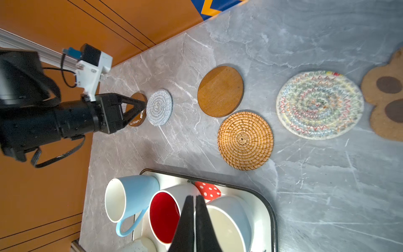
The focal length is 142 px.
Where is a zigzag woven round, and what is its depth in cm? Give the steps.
Location: (319, 104)
Opposite edges: (320, 70), (320, 139)
Apparent size = 139 - 70 = 69 px
Physical size ~ 10.3 cm
Depth = focal length * physical size / apparent size = 142 * 10.3 / 69 = 21.2 cm
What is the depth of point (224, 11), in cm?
35.8
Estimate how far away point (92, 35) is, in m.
0.486
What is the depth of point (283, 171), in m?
0.241
